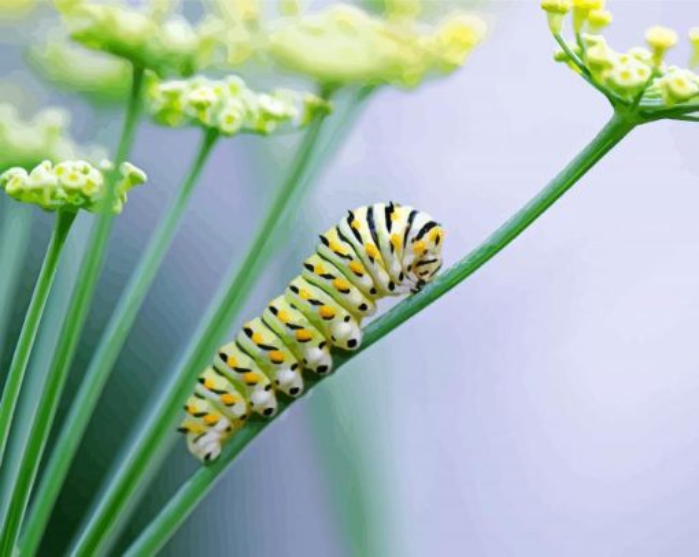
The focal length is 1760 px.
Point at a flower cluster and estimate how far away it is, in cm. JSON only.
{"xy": [229, 106], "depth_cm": 23.0}
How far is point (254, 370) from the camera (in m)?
0.248
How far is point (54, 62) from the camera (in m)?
0.262
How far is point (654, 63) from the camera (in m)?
0.206
